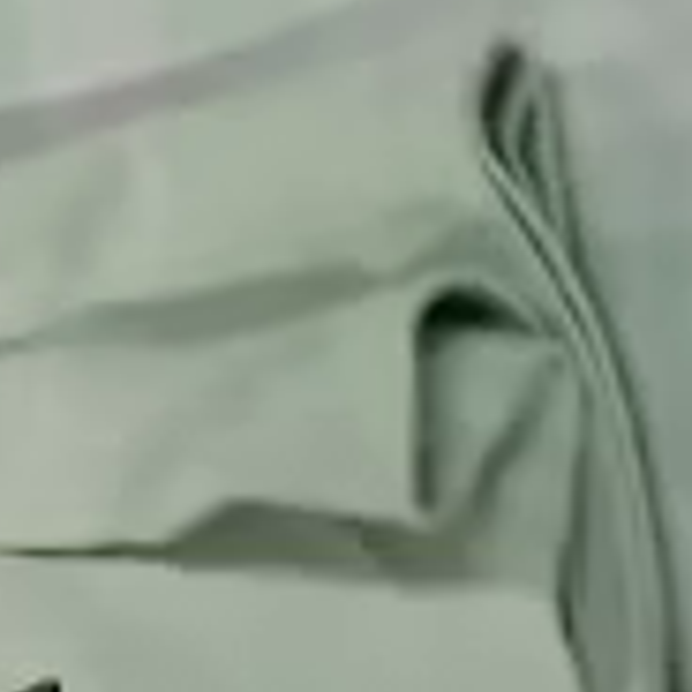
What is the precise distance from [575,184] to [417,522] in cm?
6.9

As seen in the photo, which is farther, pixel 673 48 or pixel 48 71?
pixel 48 71

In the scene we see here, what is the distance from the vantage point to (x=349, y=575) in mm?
311

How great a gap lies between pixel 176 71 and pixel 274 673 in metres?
0.12

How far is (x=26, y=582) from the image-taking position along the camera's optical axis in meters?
0.39

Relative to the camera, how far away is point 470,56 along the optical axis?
0.842ft

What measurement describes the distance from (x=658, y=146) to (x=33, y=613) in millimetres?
211

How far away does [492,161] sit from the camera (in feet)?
0.84

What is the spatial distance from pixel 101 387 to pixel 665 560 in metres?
0.13

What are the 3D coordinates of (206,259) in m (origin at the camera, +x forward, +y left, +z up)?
(0.308, 0.025, 0.015)

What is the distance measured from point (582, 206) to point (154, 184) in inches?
3.72

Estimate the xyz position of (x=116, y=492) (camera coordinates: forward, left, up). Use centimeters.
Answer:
(35.0, 4.7, -3.0)

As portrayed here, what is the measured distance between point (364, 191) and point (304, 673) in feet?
0.34

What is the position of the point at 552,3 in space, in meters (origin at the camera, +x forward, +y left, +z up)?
(0.244, -0.029, 0.048)

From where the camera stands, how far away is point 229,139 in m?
0.30

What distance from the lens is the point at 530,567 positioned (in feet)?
0.91

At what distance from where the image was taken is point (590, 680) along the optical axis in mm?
276

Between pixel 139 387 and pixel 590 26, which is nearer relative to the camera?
pixel 590 26

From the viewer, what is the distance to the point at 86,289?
0.34 meters

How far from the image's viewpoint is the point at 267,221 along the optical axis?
0.966ft

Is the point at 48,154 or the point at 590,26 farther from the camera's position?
the point at 48,154
